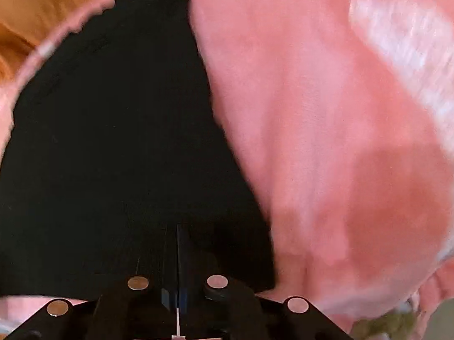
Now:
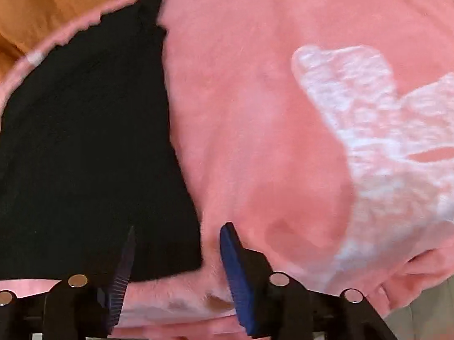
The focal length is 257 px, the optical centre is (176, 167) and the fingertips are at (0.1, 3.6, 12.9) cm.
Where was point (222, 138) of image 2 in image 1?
[284, 108]
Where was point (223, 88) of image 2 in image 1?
[272, 49]
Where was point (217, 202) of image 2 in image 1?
[291, 192]
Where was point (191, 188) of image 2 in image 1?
[251, 175]
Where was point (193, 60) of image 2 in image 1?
[229, 24]
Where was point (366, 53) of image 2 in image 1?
[424, 5]
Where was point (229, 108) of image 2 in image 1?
[285, 71]
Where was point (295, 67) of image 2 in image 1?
[355, 19]
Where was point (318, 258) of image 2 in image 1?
[422, 251]
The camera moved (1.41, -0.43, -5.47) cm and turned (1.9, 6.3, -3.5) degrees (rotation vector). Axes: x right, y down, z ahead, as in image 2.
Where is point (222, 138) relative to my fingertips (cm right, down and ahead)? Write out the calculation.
In image 1: (284, 108)
Lens distortion: too large to triangulate
Estimated depth ≈ 20.7 cm
Right of the camera = (x - centre x) * depth / focal length = (222 - 176) * 20.7 / 257 = 3.7 cm
Down from the camera = (y - centre y) * depth / focal length = (138 - 167) * 20.7 / 257 = -2.3 cm
Offset = (right, down, depth) - fingertips = (3.7, -2.3, 20.7) - (0.1, 3.6, 12.9) = (3.6, -5.9, 7.8) cm
Between the fingers? no
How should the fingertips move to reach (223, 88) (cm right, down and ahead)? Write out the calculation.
In image 1: (272, 49)
Lens distortion: too large to triangulate
Estimated depth ≈ 22.9 cm
Right of the camera ≈ 4.4 cm
Down from the camera ≈ -7.5 cm
Offset = (right, down, depth) - fingertips = (4.4, -7.5, 22.9) - (0.1, 3.6, 12.9) = (4.3, -11.1, 10.0) cm
Between the fingers? no
